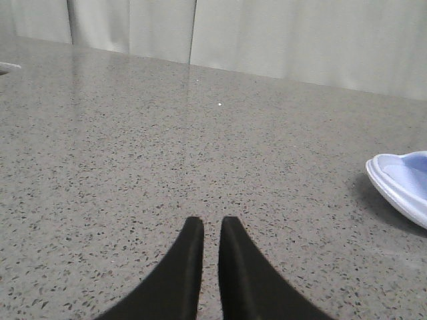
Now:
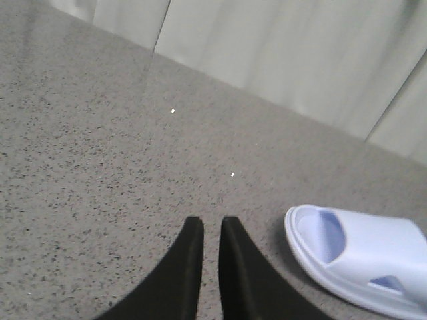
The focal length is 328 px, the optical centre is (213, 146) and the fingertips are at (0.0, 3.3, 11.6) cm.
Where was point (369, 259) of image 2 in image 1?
out of view
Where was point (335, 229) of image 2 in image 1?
[425, 176]
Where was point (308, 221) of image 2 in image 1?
[394, 169]
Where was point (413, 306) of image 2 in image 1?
out of view
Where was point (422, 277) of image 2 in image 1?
out of view
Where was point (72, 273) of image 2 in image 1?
[152, 241]
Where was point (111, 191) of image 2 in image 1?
[175, 172]
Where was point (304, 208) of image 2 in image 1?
[384, 156]
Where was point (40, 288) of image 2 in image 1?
[123, 256]
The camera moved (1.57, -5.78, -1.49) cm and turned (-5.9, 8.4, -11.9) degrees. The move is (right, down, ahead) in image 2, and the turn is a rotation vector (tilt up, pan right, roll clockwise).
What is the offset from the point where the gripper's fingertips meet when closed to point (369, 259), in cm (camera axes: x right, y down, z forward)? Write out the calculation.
Match in image 1: out of view, so can't triangulate
Depth ≈ 28.1 cm
Right of the camera ≈ 13.2 cm
Down from the camera ≈ 9.6 cm
Offset = (right, down, depth) - fingertips = (13.2, 9.6, 28.1) - (0.0, 3.3, 11.6) = (13.2, 6.3, 16.5) cm
Between the fingers? no
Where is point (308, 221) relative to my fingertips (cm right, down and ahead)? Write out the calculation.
Match in image 1: (394, 169)
Lens distortion: small
With the camera's turn undone = (394, 169) rotated by (5.9, -8.4, 11.9) degrees = (330, 164)
Shift in y = 164 - 221 = -57 px
Pixels from centre = 164 - 146 = 18 px
Depth = (focal length · move down - pixels from centre · move ahead) / shift = (328 · (-5.78) - 18 · (-1.49)) / (-57) = (-1895.84 - (-26.82)) / (-57) = -1869.02 / (-57) = 32.8 cm
Right of the camera = (x - centre x) · depth / focal length = (308 - 213) · 32.8 / 328 = 9.5 cm
Down from the camera = (y - centre y) · depth / focal length = (221 - 146) · 32.8 / 328 = 7.5 cm
Offset = (right, down, depth) - fingertips = (9.5, 7.5, 32.8) - (0.0, 3.3, 11.6) = (9.5, 4.2, 21.2) cm
Between the fingers? no
